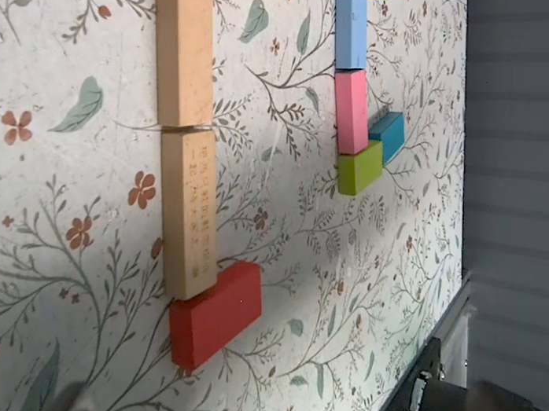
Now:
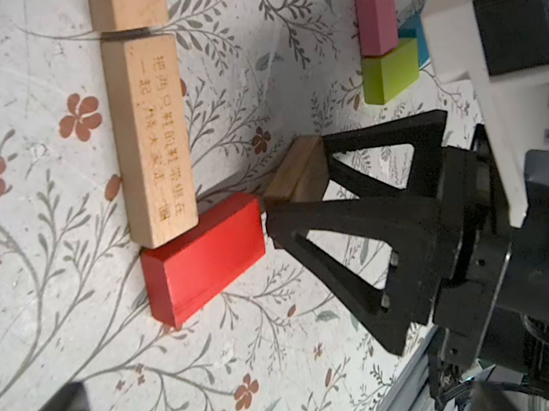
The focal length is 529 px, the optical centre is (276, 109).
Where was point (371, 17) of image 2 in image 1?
[347, 122]
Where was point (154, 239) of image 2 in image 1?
[186, 292]
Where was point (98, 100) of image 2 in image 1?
[155, 177]
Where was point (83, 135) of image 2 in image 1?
[142, 204]
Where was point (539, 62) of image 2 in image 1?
moved
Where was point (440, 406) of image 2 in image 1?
out of view
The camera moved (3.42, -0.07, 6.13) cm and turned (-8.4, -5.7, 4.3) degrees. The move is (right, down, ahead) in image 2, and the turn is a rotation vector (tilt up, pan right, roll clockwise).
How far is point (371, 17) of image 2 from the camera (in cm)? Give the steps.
Match in image 1: (347, 122)
Lens distortion: small, but non-square pixels can throw off triangulation
Estimated depth ≈ 33.7 cm
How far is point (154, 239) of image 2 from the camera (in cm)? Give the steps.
Match in image 1: (186, 292)
Lens distortion: small, but non-square pixels can throw off triangulation
Estimated depth ≈ 20.1 cm
